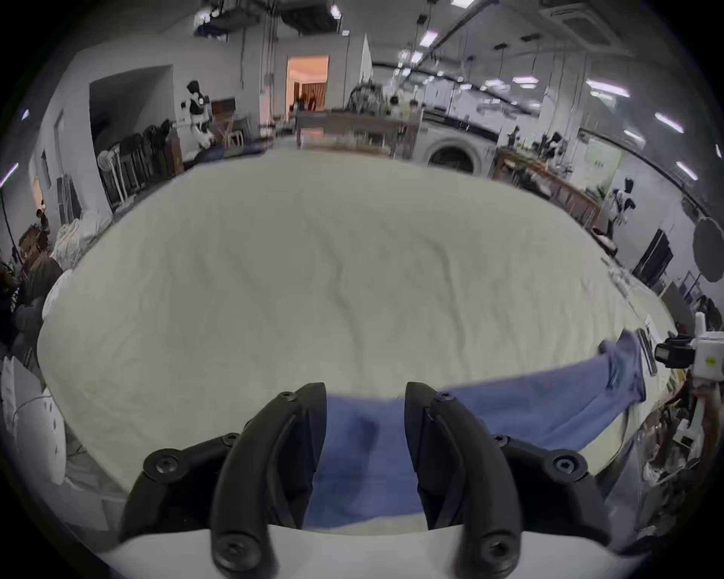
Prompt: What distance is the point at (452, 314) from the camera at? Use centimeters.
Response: 27.7 centimeters

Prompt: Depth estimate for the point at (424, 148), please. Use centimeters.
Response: 121.5 centimeters

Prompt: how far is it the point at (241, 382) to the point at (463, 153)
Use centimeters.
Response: 169.3 centimeters

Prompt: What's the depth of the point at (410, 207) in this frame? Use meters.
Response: 0.472 meters

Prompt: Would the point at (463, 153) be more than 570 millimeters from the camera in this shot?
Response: yes

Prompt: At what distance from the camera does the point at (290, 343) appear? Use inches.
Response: 8.6 inches

